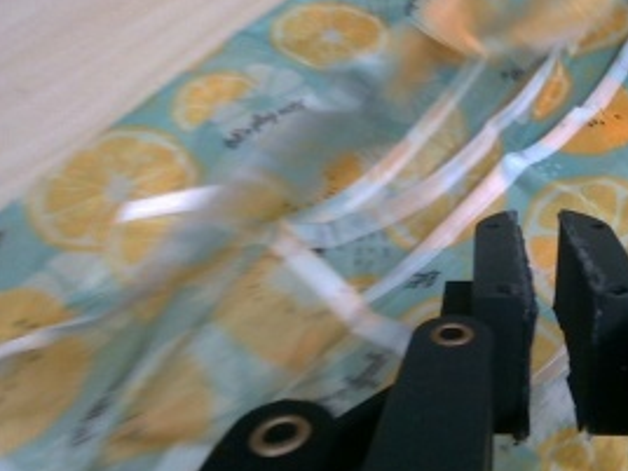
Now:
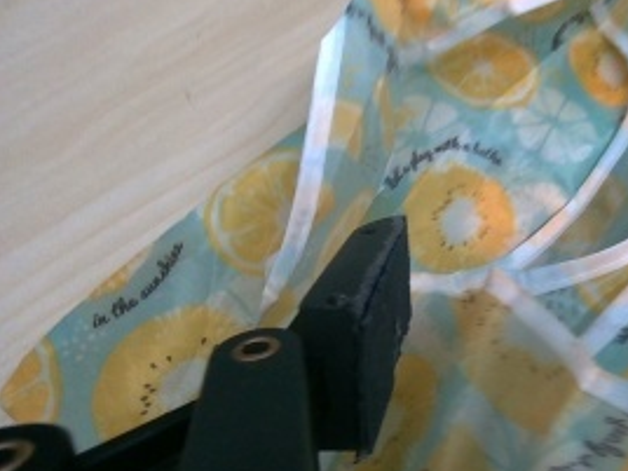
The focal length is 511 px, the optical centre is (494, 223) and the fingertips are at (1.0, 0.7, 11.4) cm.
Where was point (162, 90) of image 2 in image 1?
out of view
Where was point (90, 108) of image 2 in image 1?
out of view
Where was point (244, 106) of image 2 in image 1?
[84, 97]
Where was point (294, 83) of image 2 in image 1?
[137, 73]
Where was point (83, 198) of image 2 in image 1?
out of view
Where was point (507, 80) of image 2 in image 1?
[356, 46]
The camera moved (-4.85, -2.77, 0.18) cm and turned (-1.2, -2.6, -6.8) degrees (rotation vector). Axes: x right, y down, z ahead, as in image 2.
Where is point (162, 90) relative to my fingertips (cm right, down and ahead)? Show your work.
Match in image 1: out of view, so can't triangulate
Estimated depth ≈ 21.7 cm
Right of the camera ≈ -14.3 cm
Down from the camera ≈ -5.7 cm
Offset = (right, down, depth) - fingertips = (-14.3, -5.7, 21.7) - (1.0, 0.7, 11.4) = (-15.3, -6.4, 10.3) cm
Would the fingertips close on that exact spot? no
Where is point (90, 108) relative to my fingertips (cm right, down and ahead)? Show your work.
Match in image 1: out of view, so can't triangulate
Estimated depth ≈ 20.8 cm
Right of the camera ≈ -16.7 cm
Down from the camera ≈ -4.7 cm
Offset = (right, down, depth) - fingertips = (-16.7, -4.7, 20.8) - (1.0, 0.7, 11.4) = (-17.7, -5.4, 9.4) cm
Would the fingertips close on that exact spot? no
